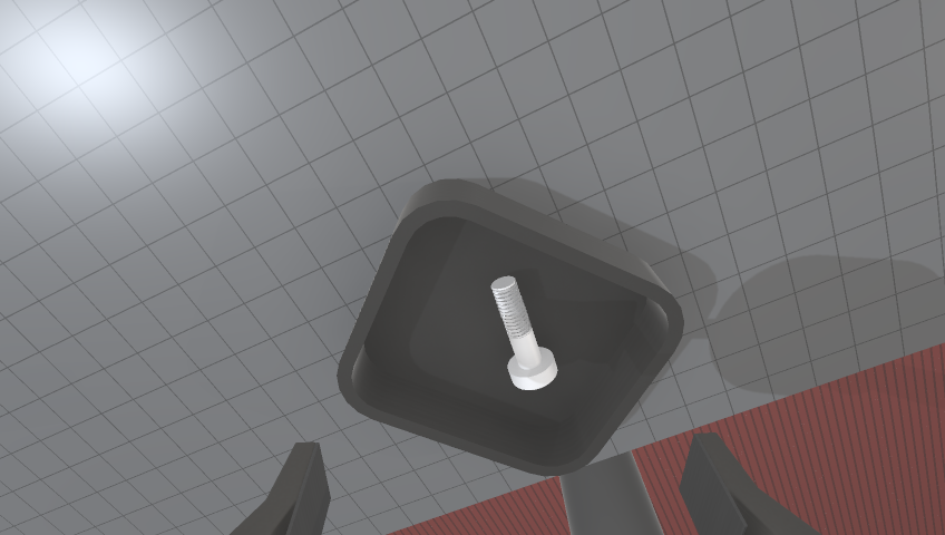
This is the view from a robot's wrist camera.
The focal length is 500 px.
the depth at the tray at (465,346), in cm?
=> around 20.8 centimeters
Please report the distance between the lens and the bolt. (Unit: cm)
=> around 19.3 centimeters
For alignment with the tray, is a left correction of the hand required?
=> yes
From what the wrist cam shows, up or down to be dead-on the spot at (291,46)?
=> up
